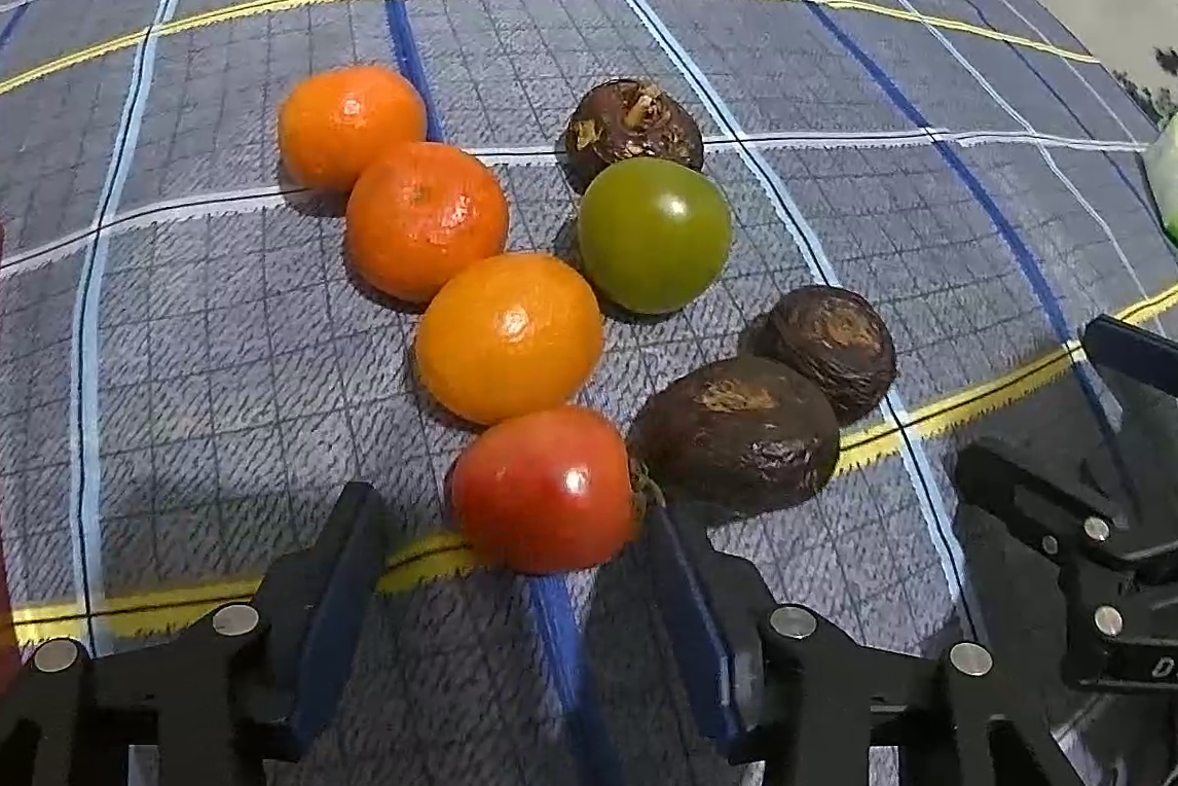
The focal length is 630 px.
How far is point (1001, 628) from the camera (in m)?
0.114
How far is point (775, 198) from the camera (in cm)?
18.3
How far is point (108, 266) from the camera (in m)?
0.151
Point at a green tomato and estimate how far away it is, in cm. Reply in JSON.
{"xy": [654, 224], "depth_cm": 13.4}
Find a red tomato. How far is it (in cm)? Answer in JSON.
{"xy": [540, 489], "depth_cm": 10.3}
